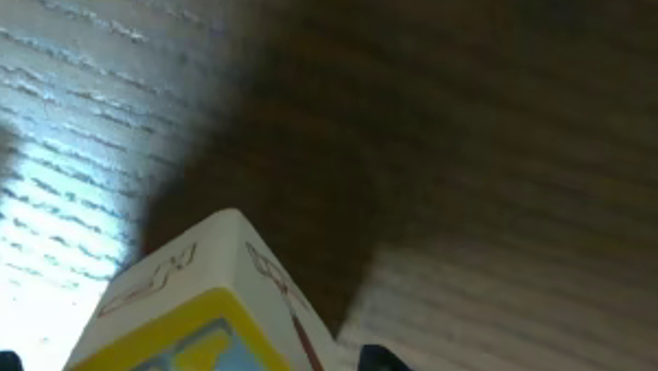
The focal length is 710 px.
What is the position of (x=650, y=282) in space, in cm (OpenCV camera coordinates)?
(4.9, 1.5, 12.5)

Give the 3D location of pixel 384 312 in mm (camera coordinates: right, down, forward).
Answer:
(9, 21, 123)

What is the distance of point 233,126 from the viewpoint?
0.11 metres

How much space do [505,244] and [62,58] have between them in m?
0.08

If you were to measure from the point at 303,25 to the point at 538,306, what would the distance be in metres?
0.06

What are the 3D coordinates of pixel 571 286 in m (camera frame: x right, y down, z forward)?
(0.038, 0.016, 0.125)

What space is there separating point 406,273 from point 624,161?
0.04m

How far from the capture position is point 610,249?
0.405 feet

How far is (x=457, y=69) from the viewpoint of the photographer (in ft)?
0.37

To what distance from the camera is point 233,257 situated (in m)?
0.10

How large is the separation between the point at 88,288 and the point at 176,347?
0.04m

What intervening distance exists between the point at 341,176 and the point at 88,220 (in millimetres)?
42

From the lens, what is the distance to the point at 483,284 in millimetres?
123

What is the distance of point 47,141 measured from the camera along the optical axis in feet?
0.37

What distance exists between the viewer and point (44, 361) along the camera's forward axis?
12.2 cm

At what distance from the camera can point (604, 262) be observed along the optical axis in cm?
12.4

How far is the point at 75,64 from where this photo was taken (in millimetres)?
108
